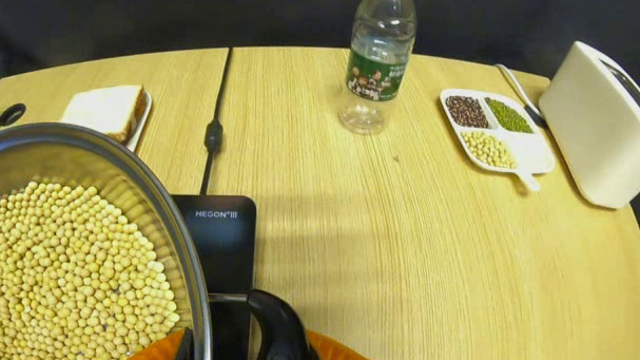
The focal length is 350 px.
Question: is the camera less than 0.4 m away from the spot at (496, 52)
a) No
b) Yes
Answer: a

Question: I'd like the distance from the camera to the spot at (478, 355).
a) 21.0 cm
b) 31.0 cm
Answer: a

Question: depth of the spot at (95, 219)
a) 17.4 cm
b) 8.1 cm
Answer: a

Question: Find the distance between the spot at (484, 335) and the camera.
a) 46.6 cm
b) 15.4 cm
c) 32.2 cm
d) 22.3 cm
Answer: d

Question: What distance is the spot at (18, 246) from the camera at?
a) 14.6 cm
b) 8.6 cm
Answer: a

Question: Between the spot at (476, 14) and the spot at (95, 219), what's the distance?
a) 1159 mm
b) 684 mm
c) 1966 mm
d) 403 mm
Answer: b

